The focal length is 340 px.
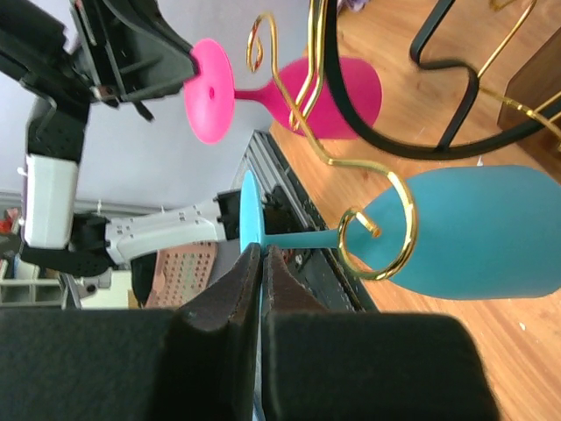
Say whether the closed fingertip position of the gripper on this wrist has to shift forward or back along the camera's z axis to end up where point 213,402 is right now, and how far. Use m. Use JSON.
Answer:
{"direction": "back", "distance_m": 0.095}

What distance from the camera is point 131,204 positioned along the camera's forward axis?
2.981 ft

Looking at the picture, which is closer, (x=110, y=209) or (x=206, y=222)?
(x=206, y=222)

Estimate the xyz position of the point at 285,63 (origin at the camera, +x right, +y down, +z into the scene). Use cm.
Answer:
(1.7, -33.1, 77.8)

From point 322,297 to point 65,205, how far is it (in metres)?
0.409

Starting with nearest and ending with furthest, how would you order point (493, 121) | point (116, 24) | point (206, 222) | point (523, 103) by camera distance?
point (116, 24) < point (523, 103) < point (493, 121) < point (206, 222)

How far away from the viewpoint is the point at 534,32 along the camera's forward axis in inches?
13.16

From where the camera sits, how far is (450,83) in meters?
0.407

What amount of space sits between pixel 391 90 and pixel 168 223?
404 mm

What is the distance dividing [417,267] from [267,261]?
0.091 m

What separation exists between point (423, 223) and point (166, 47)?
0.236 m

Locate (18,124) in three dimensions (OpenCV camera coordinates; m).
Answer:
(-0.521, -0.169, 0.677)

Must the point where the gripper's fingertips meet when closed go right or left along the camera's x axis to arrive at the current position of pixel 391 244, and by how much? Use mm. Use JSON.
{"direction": "right", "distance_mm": 61}

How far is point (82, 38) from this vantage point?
29.2cm

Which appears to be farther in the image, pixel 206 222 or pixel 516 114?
pixel 206 222

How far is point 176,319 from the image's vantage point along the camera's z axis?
35mm

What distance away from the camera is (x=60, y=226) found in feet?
1.562

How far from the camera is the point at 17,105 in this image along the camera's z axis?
2.154ft

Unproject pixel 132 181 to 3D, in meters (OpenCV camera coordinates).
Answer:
(-0.369, -0.069, 0.865)

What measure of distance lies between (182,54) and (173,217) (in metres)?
0.355

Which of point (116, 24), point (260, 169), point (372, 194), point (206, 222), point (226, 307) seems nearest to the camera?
point (226, 307)

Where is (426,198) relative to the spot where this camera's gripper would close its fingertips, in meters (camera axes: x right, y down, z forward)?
(0.083, -0.024, 0.026)

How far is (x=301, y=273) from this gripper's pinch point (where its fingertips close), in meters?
0.496

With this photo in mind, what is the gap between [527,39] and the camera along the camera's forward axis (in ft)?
1.113

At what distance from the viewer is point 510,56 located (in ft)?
1.151

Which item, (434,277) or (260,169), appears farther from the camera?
(260,169)

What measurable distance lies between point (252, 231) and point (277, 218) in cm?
48.6
